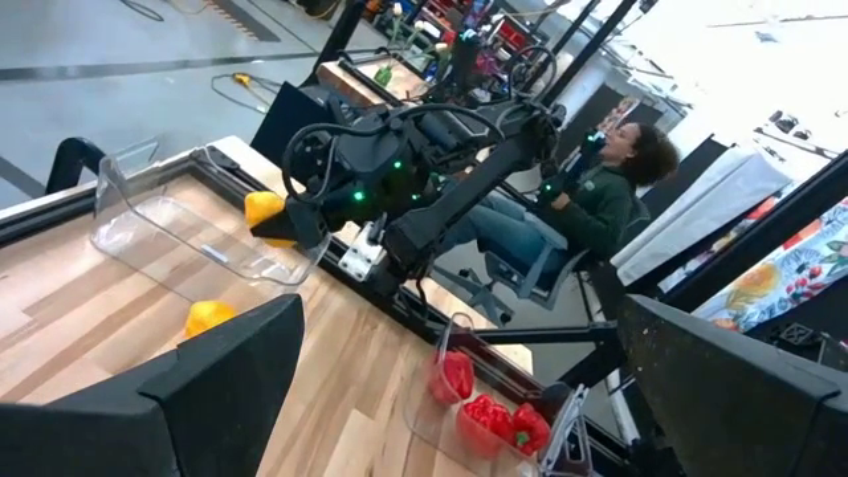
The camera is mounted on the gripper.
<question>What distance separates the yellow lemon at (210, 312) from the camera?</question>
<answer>Close to 47.8 cm.</answer>
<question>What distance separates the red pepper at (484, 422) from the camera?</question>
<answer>Close to 57.7 cm.</answer>
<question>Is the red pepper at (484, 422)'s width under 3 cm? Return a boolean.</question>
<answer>False</answer>
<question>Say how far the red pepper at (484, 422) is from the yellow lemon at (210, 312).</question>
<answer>Approximately 37.3 cm.</answer>
